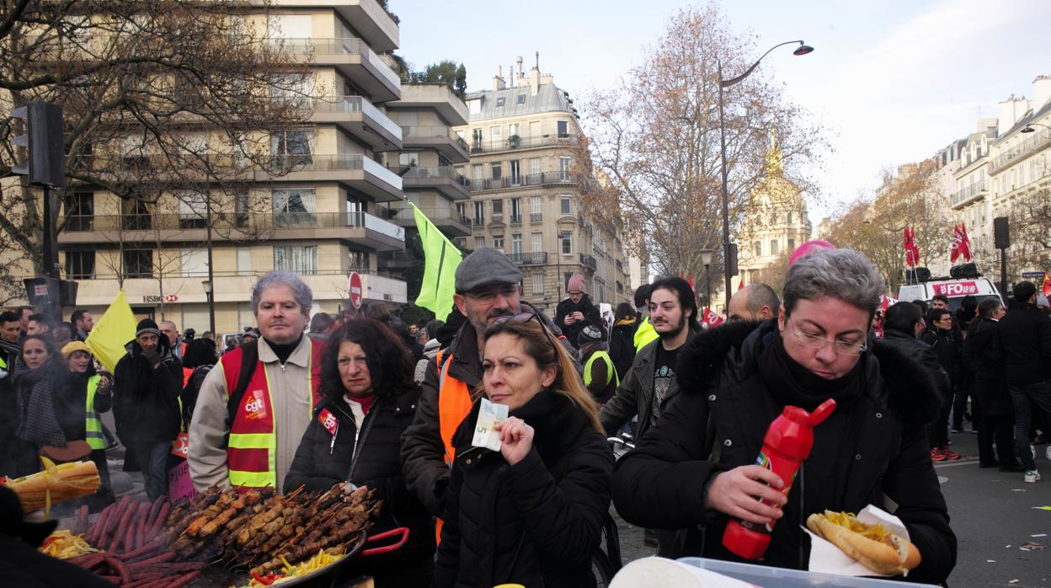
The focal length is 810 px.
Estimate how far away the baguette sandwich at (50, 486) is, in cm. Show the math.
Edges: (17, 496), (98, 472)
Physical span ≈ 31.9 cm
Apparent span = sqrt((98 - 17)^2 + (496 - 472)^2) = 84 px
Distance from the camera = focal length * physical span / apparent span = 810 * 31.9 / 84 = 307.6 cm
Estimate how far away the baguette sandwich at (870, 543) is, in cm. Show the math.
Edges: (812, 514), (917, 566)
Physical span ≈ 27.8 cm
Apparent span = sqrt((917 - 812)^2 + (566 - 514)^2) = 117 px
Distance from the camera = focal length * physical span / apparent span = 810 * 27.8 / 117 = 192.5 cm
